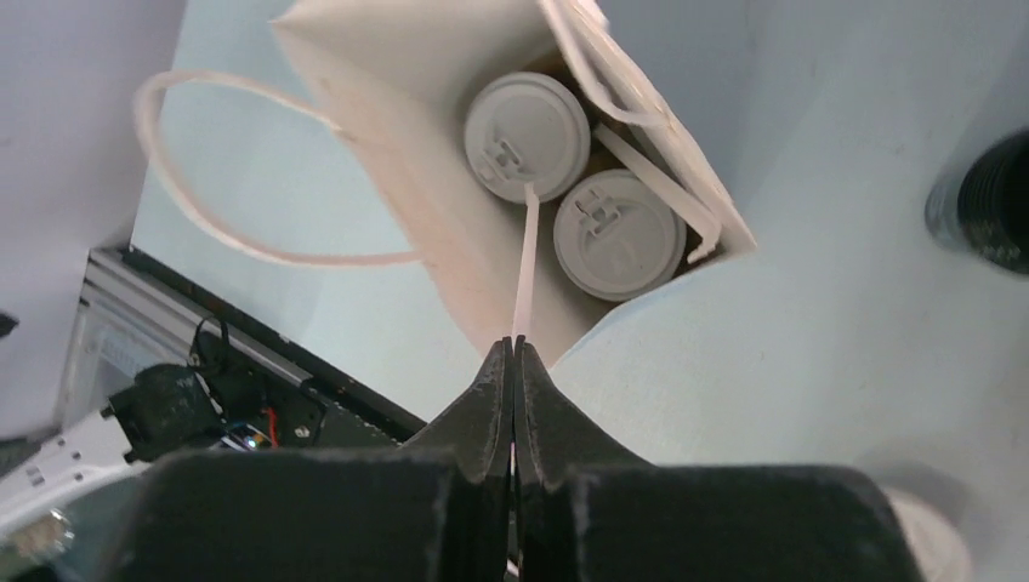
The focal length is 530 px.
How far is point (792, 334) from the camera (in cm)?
42.3
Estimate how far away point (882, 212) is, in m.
0.395
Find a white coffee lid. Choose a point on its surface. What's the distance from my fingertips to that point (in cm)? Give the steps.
Where the fingertips would meet: pixel (513, 350), depth ≈ 14.9 cm
White coffee lid: pixel (527, 126), depth ≈ 35.9 cm
Forward = object depth − fingertip depth = 35.9 − 14.9 = 21.0 cm
Right of the fingertips ≈ 0.7 cm
Down from the fingertips ≈ -13.0 cm
Distance = √(forward² + right² + down²) = √(21.0² + 0.7² + (-13.0)²) = 24.7 cm
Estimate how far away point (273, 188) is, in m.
0.582
